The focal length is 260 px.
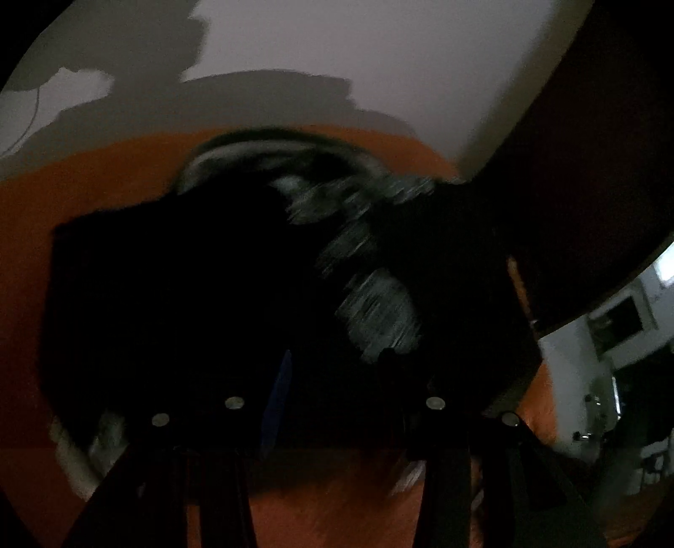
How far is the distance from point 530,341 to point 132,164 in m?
0.628

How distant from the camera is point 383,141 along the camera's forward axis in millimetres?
519

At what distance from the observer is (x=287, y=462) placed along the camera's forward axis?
175 millimetres

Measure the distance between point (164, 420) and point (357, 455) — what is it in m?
0.189

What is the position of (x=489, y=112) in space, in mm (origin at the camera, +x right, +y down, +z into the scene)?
(491, -550, 586)

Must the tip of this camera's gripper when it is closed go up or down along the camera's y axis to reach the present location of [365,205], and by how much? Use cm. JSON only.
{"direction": "up", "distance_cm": 12.0}

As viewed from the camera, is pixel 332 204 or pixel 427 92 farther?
pixel 427 92

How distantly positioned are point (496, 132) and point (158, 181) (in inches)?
38.41

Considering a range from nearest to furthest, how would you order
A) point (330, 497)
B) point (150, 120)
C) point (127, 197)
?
point (330, 497) < point (127, 197) < point (150, 120)

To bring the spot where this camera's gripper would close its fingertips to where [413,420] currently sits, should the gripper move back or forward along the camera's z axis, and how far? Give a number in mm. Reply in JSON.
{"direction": "back", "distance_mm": 59}

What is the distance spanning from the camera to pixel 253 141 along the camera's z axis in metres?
0.304

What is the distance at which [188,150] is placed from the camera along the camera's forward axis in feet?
1.069

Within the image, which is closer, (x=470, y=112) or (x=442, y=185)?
(x=442, y=185)

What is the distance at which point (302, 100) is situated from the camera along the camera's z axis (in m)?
0.504

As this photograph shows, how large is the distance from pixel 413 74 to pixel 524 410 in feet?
2.454

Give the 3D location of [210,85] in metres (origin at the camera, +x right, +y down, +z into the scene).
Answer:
(-0.277, -0.438, 0.394)

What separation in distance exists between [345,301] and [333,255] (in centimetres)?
4.5

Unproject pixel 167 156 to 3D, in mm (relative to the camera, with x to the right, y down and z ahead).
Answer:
(-264, -200, 307)

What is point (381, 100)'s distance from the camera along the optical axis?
1.779 ft

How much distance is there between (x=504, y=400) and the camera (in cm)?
21.4

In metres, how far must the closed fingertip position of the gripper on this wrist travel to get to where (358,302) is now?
0.087

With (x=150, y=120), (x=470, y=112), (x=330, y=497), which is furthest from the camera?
(x=470, y=112)

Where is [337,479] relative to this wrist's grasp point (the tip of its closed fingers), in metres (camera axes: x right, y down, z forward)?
(0.002, 0.138, 0.052)

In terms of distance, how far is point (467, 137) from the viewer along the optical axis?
2.231ft

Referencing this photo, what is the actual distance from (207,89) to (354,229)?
0.509 m

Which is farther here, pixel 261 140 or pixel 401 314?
pixel 261 140

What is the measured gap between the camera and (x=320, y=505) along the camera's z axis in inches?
6.63
